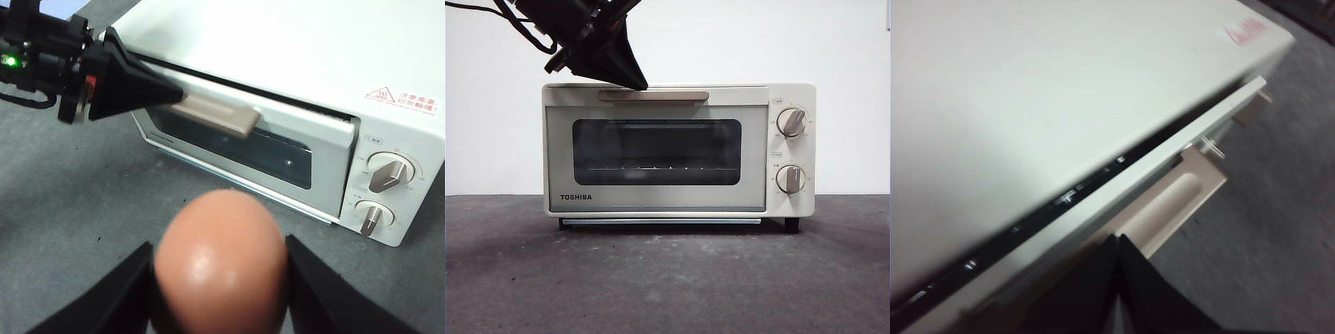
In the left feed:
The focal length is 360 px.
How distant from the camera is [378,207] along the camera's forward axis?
34.5cm

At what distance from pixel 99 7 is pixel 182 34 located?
614 mm

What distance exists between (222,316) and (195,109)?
27.2 centimetres

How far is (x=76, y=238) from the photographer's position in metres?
0.485

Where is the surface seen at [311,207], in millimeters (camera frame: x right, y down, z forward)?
(105, 47, 425)

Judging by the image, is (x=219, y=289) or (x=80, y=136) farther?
(x=80, y=136)

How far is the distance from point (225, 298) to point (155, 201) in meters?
0.428

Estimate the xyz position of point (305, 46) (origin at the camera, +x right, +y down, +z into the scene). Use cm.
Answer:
(7.7, -11.3, 33.8)

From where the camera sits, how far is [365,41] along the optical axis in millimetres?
329

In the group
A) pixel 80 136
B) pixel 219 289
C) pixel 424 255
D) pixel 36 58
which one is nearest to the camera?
pixel 219 289

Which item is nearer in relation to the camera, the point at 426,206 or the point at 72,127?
the point at 426,206

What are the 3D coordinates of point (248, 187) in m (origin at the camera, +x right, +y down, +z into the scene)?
(0.035, 0.027, 0.475)

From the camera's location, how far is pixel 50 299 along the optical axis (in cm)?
43.8

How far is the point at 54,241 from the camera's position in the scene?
48.8 cm

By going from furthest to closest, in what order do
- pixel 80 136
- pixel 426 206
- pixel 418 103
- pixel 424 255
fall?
pixel 80 136 > pixel 426 206 > pixel 424 255 > pixel 418 103

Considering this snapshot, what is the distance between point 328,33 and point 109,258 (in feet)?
1.195

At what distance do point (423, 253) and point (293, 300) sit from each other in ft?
1.216

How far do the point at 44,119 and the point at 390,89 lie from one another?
582mm

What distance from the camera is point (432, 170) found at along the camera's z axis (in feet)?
0.920

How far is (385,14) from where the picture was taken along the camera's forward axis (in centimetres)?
34.9

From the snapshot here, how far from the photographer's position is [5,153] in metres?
0.609

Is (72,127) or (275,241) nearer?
(275,241)

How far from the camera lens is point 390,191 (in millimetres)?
323
